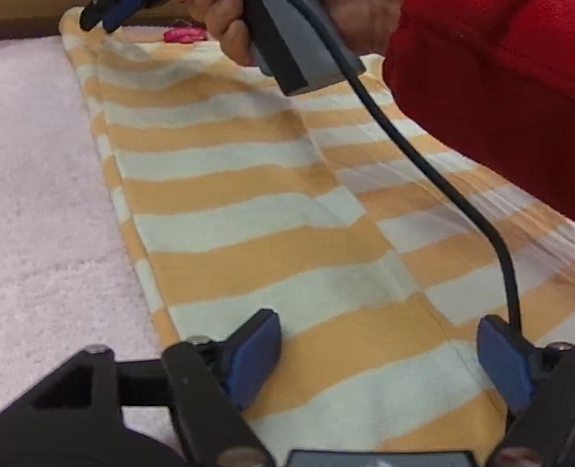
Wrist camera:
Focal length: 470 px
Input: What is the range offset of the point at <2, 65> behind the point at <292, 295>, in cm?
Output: About 12.0 centimeters.
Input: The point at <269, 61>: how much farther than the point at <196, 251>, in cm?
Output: About 3.6 centimeters.
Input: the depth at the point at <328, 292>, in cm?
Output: About 18.8 centimeters.
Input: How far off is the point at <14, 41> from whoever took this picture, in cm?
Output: About 34.1 centimeters.
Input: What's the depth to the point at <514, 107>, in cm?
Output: About 19.9 centimeters.
